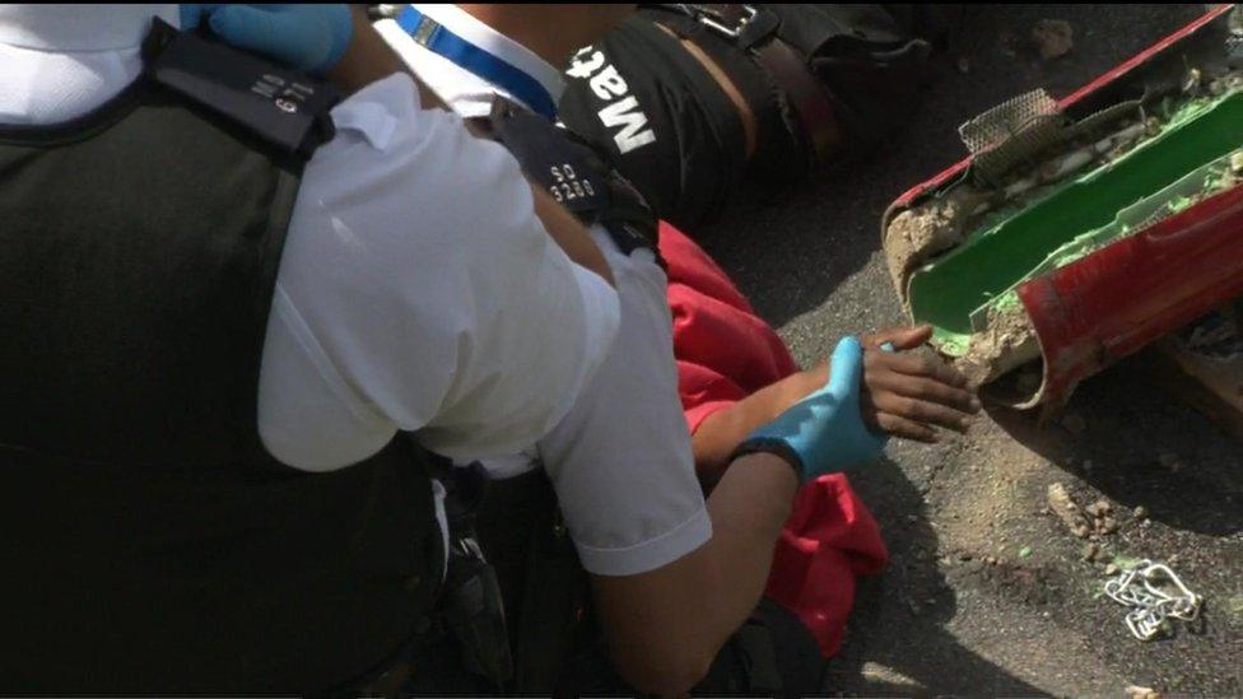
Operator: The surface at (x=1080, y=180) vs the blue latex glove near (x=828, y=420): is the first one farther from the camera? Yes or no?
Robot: Yes
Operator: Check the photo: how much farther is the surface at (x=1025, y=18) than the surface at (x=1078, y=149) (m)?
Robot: About 0.45 m
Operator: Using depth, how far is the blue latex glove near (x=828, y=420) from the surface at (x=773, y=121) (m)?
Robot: About 0.61 m
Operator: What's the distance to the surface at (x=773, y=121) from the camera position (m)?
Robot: About 2.56 m
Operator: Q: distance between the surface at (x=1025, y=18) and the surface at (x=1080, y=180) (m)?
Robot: About 0.51 m
